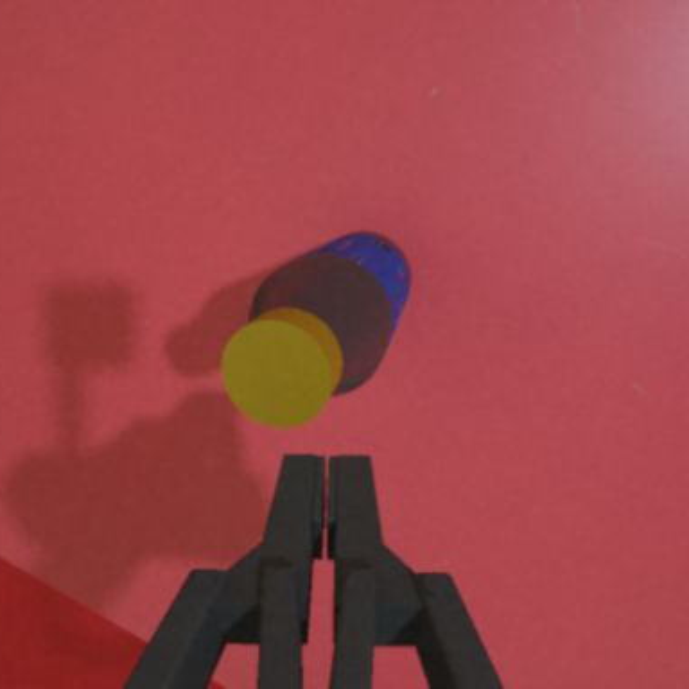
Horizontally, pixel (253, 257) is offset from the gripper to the left.
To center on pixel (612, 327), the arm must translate right.
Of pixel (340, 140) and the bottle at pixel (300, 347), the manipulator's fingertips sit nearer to the bottle at pixel (300, 347).
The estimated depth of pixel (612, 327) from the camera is 239 mm.
